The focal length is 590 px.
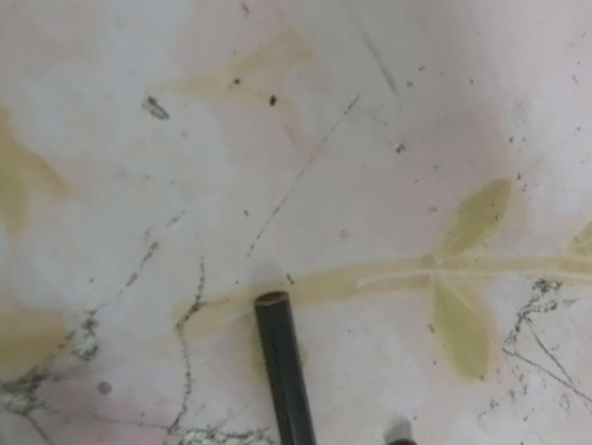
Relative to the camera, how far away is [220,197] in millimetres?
124

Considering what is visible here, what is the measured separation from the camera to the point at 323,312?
0.441ft

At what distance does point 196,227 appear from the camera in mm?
123

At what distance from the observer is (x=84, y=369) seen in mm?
119

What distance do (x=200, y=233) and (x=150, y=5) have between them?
41 millimetres

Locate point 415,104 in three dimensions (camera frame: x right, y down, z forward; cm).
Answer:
(2.9, -2.6, 13.7)

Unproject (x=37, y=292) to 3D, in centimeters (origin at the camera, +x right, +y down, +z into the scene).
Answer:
(-4.5, 1.2, 11.5)

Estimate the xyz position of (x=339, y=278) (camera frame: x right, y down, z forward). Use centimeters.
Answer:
(1.0, 1.2, 13.5)

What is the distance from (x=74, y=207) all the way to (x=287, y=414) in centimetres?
5.7

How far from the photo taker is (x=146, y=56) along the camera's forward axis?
11.6cm

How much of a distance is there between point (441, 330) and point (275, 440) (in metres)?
0.05

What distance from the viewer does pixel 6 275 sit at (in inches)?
4.44

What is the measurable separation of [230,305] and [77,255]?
0.03 meters

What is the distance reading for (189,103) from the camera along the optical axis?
120 millimetres

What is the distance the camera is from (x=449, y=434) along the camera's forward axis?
15.1cm

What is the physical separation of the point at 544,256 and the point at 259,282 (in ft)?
0.27

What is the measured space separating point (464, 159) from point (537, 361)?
0.06 m

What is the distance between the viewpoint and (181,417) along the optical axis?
0.414 ft
